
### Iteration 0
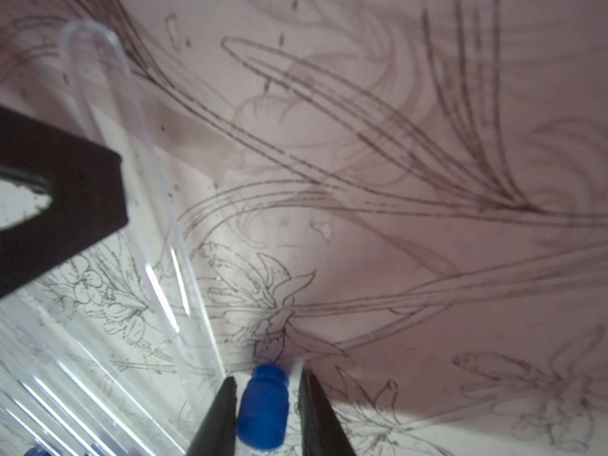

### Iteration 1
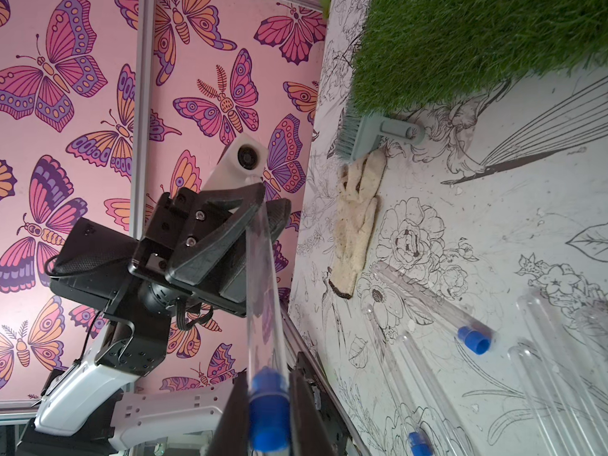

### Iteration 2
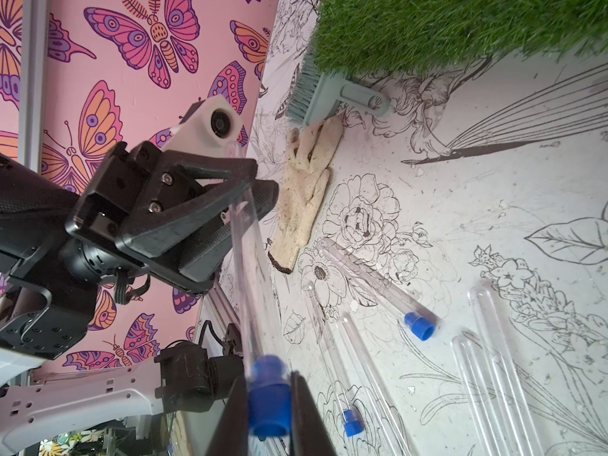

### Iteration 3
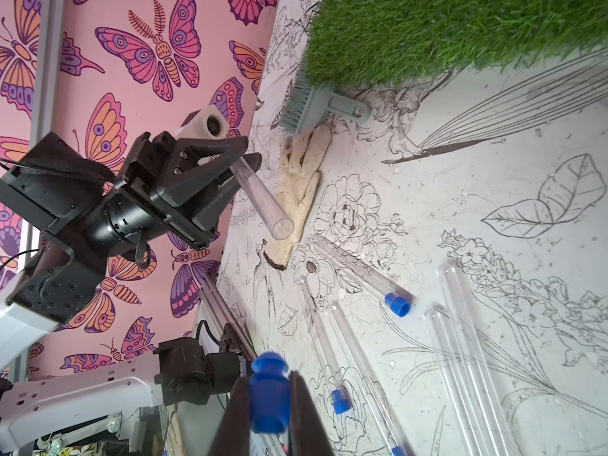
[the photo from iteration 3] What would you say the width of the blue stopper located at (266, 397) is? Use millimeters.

12 millimeters.

